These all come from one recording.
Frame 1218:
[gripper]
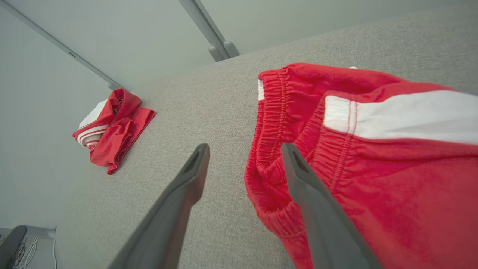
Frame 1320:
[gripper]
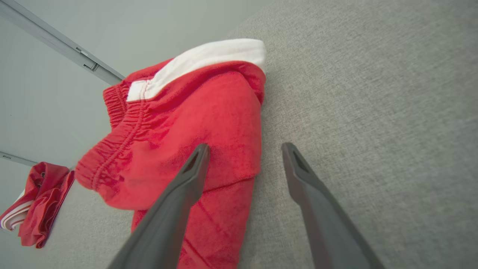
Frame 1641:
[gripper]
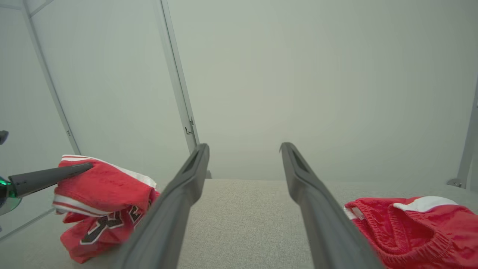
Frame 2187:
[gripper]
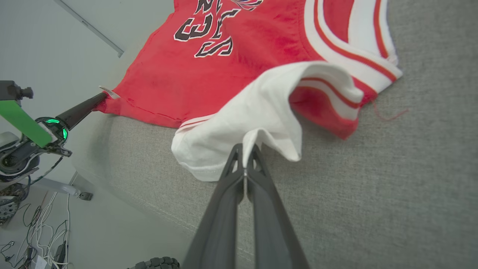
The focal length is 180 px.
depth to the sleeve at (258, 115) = 3.8 inches
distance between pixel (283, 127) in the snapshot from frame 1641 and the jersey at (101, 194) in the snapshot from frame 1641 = 22.1 inches
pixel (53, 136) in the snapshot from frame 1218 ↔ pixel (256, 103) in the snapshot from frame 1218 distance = 46.7 inches
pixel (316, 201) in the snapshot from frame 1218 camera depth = 2.7 inches
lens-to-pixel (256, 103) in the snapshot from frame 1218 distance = 9.7 inches
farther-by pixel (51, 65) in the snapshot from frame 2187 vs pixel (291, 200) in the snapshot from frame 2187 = 33.4 inches
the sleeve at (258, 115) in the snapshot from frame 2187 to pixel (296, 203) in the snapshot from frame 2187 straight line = 2.6 inches
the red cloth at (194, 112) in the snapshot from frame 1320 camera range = 4.7 inches
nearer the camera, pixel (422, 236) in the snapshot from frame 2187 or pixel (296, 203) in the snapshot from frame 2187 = pixel (422, 236) in the snapshot from frame 2187
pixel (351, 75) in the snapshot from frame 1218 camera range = 5.5 inches
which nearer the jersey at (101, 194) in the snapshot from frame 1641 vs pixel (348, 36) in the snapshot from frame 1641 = the jersey at (101, 194) in the snapshot from frame 1641
